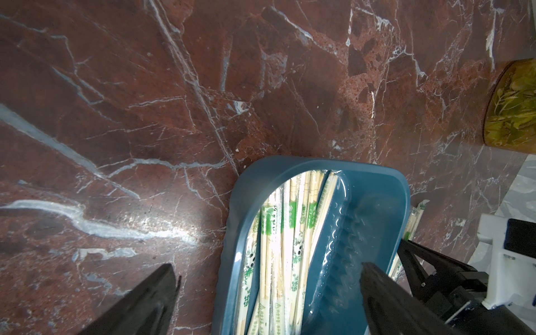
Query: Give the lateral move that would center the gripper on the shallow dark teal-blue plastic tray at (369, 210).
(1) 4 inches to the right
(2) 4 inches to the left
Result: 1
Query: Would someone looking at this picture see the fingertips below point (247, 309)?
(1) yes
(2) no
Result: 2
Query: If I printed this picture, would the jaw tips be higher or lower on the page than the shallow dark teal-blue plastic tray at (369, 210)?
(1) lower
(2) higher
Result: 1
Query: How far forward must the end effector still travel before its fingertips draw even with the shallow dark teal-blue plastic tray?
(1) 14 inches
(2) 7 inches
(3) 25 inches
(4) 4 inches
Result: 4
